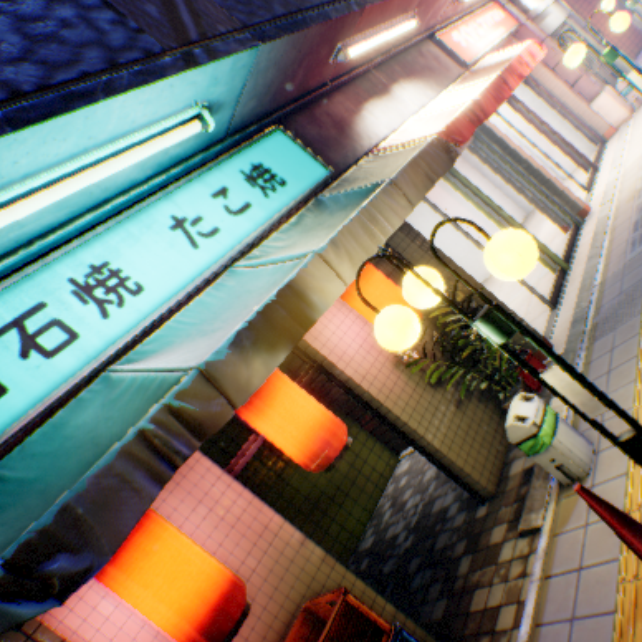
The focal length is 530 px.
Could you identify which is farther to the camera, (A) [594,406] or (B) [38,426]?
(B) [38,426]

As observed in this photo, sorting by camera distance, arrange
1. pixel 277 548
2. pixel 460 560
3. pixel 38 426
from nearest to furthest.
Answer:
pixel 38 426 → pixel 277 548 → pixel 460 560

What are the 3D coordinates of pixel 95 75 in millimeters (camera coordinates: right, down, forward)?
(-1329, -1470, 3280)

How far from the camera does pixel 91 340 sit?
347 centimetres

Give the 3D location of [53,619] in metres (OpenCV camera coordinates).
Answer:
(-1.55, 1.75, 3.30)

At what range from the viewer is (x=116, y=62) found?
3406mm

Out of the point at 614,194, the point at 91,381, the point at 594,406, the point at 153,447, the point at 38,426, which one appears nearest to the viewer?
the point at 153,447

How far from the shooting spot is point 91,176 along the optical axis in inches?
136

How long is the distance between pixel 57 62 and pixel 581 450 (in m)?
4.50

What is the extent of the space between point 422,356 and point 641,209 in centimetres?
402

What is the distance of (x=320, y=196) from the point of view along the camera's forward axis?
5101 mm

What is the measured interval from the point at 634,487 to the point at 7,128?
14.3 feet

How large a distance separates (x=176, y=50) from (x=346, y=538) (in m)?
6.49

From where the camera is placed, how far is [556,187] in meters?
8.76

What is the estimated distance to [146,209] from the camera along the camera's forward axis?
13.8 feet

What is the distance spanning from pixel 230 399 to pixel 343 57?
176 inches

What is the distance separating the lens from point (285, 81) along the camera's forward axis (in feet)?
17.2

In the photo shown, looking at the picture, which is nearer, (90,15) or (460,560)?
(90,15)

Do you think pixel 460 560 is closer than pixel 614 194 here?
Yes

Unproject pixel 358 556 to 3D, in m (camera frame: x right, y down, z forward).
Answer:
(0.55, 3.23, 7.30)

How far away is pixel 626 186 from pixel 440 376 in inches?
208

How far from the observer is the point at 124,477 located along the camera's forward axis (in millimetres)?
2455

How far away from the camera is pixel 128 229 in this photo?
13.2 feet
